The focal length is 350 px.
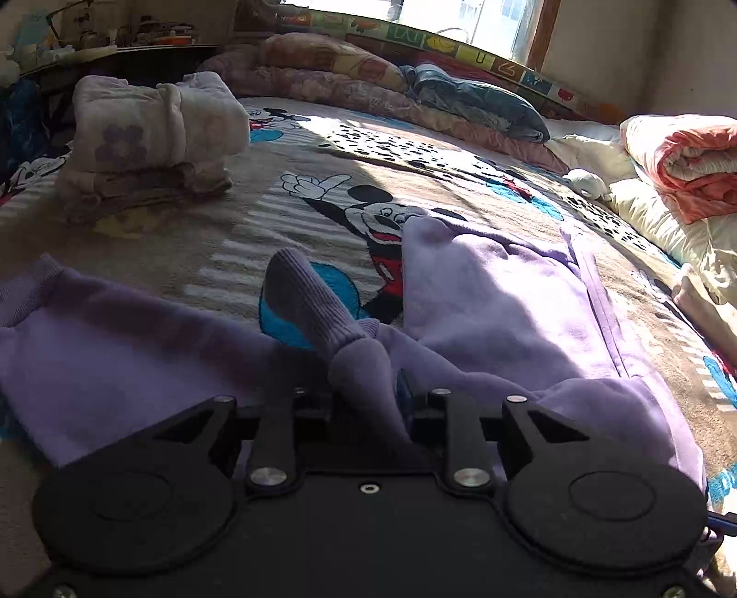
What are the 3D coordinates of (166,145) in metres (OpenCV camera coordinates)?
(-0.202, -0.153, 0.277)

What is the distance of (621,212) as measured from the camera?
89.5cm

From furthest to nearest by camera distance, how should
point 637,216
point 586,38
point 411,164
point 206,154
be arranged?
1. point 586,38
2. point 637,216
3. point 411,164
4. point 206,154

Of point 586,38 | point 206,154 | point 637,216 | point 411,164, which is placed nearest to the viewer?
point 206,154

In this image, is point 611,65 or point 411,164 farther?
point 611,65

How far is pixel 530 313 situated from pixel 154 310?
283mm

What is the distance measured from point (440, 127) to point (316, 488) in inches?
47.64

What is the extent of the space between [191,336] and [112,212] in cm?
22.0

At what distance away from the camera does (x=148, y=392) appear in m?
0.14

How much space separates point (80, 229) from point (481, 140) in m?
1.18

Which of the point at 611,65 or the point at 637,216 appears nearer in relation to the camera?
the point at 637,216

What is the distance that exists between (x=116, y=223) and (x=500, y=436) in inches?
13.71

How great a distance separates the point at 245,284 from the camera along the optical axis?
23.9cm

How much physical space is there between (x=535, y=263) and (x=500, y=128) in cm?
100.5

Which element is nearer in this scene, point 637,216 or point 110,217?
point 110,217

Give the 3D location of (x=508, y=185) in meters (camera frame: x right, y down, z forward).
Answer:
(0.295, -0.239, 0.659)

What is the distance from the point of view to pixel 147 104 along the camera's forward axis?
0.834 ft

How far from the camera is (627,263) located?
52.7 centimetres

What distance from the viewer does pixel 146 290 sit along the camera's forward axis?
20.8 cm

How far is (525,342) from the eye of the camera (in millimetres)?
238

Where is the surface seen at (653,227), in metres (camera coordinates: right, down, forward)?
(0.865, -0.217, 0.764)

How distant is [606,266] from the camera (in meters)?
0.47

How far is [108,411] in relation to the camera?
12.7cm
